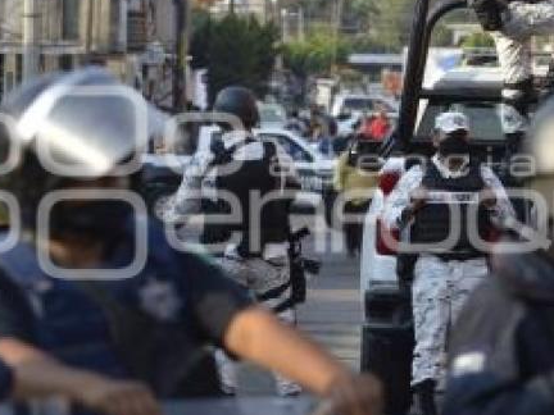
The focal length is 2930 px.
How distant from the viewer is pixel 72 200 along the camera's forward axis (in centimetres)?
572

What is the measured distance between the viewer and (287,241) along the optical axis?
14322 mm

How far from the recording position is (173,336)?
5.79m

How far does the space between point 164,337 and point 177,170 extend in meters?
13.9

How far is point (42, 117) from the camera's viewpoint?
5.69m

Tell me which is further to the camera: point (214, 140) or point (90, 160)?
point (214, 140)

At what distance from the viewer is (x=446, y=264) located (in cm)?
1425

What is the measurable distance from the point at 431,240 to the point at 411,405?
1.37 meters

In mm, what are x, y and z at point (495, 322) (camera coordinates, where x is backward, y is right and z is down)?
(-5343, 399, 209)

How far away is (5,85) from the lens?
210 feet

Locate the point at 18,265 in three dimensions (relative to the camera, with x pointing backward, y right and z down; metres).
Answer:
(-5.72, -0.50, 0.11)

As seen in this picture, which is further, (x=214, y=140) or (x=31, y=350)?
(x=214, y=140)

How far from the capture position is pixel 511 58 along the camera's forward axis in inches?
590

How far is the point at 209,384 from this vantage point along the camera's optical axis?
5989 mm

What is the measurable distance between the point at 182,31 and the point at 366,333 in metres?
59.7

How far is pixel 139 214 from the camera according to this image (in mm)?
5940

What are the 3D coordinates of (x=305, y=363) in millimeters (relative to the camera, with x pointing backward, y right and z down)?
(-5589, 55, 297)

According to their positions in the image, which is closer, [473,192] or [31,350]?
[31,350]

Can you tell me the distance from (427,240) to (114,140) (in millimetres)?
8699

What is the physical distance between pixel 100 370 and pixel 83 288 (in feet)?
0.57

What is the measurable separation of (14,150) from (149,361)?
0.49 metres
